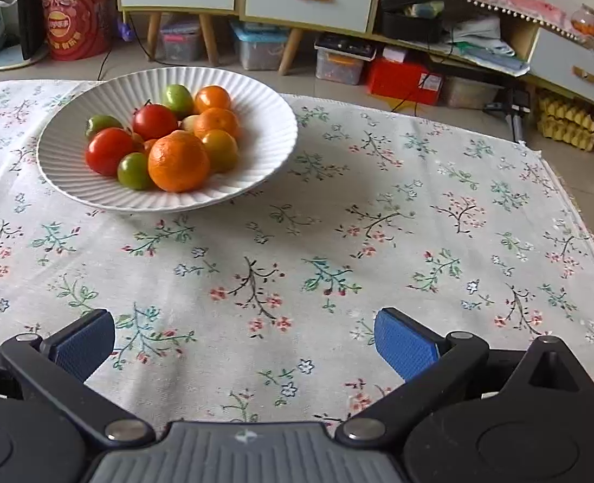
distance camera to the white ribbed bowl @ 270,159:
28.7 centimetres.
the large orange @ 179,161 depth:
24.8 centimetres.
